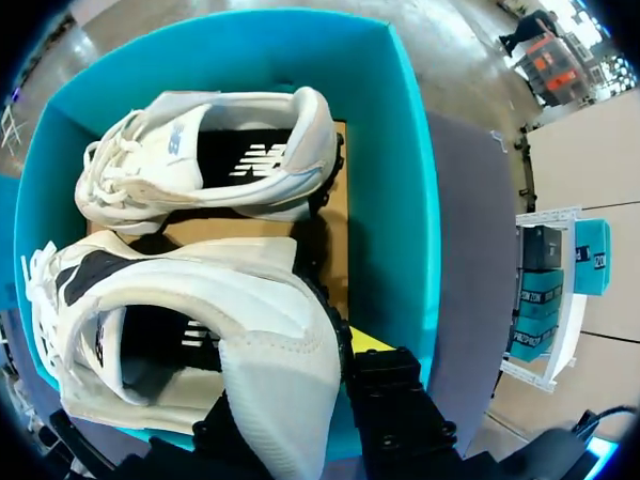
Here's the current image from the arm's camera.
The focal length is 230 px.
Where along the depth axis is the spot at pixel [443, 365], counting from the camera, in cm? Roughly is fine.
The spot at pixel [443, 365] sits about 25 cm away.

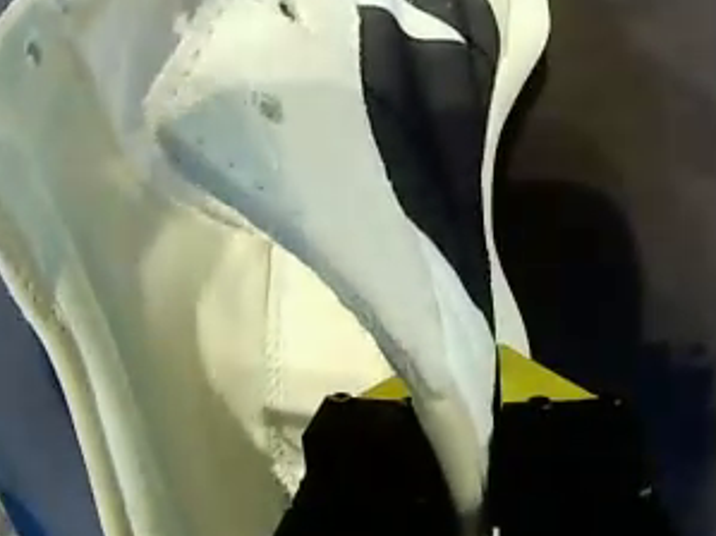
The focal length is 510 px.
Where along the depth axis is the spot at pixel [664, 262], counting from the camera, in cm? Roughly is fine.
The spot at pixel [664, 262] sits about 15 cm away.

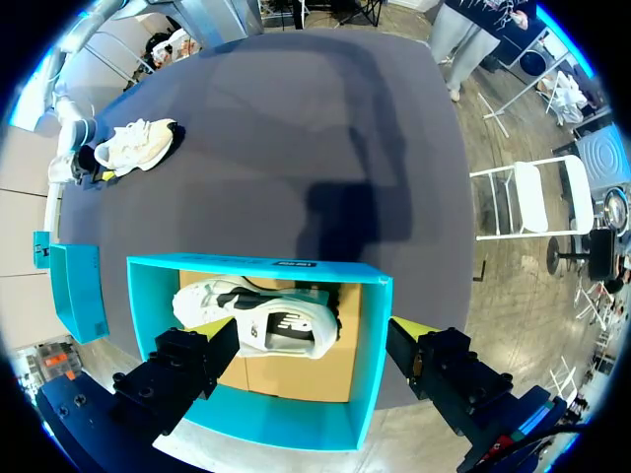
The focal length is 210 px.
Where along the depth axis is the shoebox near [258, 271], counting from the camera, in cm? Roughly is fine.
The shoebox near [258, 271] sits about 21 cm away.

